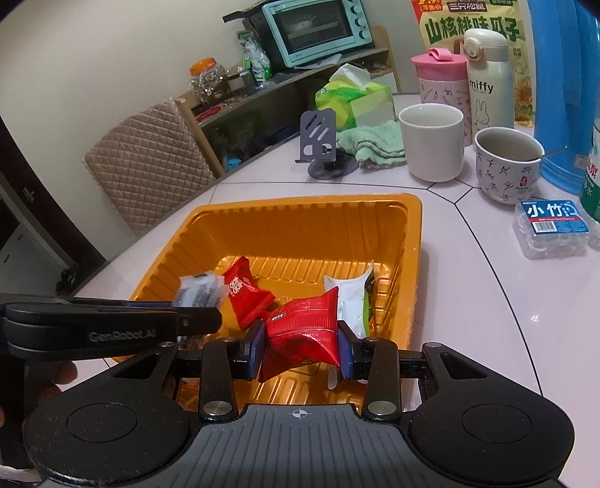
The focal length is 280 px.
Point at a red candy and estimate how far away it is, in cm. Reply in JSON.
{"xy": [303, 327], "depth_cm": 12.8}
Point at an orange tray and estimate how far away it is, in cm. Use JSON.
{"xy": [294, 241], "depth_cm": 30.0}
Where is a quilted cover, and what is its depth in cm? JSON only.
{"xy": [149, 165], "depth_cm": 92.5}
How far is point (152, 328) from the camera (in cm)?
11.6
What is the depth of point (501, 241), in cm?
23.5
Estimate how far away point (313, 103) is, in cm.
112.3
